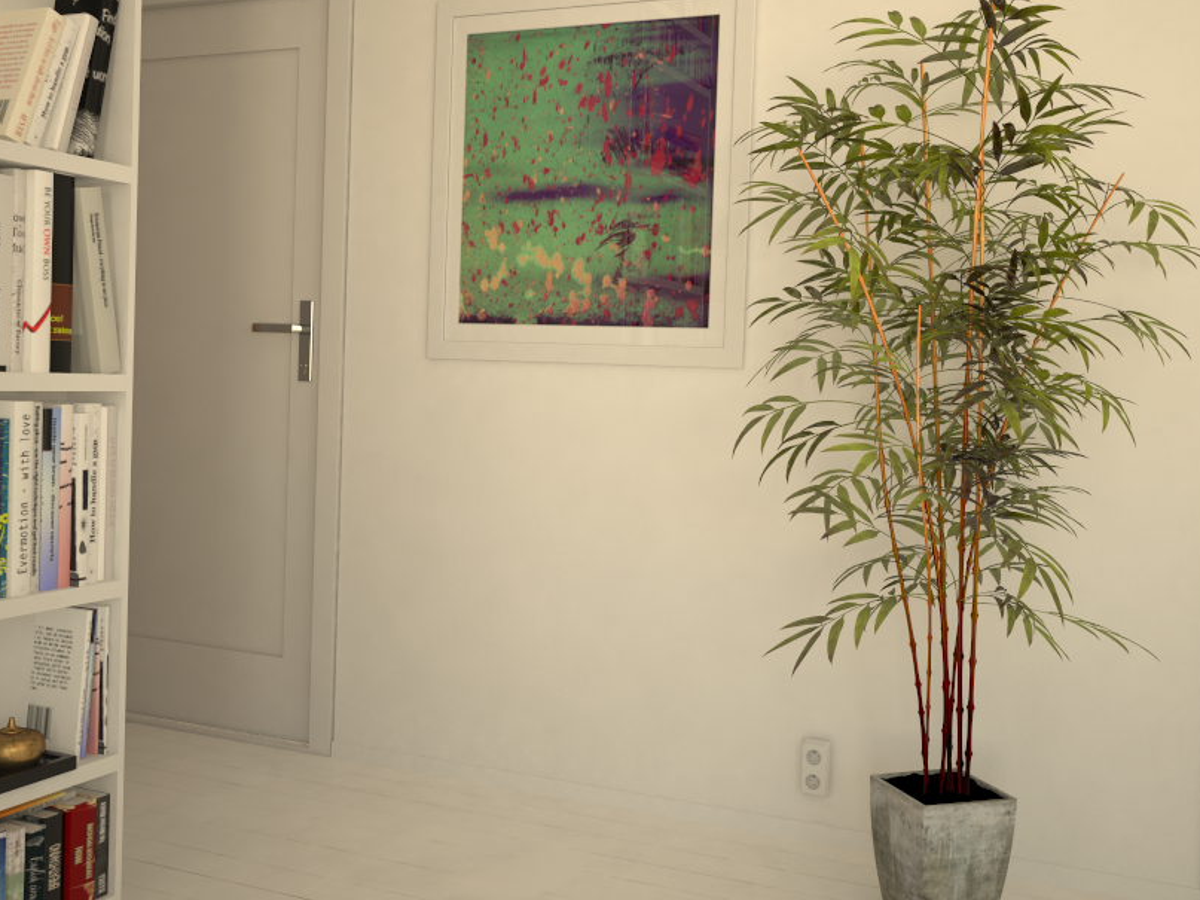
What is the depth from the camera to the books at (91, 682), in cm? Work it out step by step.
Edge pixels: (88, 608), (90, 753)
True size across the view ~ 25.3 cm
Size in the image = sqrt((90 - 88)**2 + (753 - 608)**2) = 145 px
Focal length ~ 1320 px
Depth = focal length * true size / size in the image = 1320 * 25.3 / 145 = 230.3 cm
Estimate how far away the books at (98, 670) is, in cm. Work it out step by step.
Edge pixels: (102, 605), (96, 752)
True size across the view ~ 25.8 cm
Size in the image = sqrt((102 - 96)**2 + (752 - 605)**2) = 147 px
Depth = focal length * true size / size in the image = 1320 * 25.8 / 147 = 231.7 cm
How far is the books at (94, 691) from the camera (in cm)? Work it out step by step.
Edge pixels: (95, 607), (91, 754)
True size across the view ~ 25.9 cm
Size in the image = sqrt((95 - 91)**2 + (754 - 607)**2) = 147 px
Depth = focal length * true size / size in the image = 1320 * 25.9 / 147 = 232.6 cm
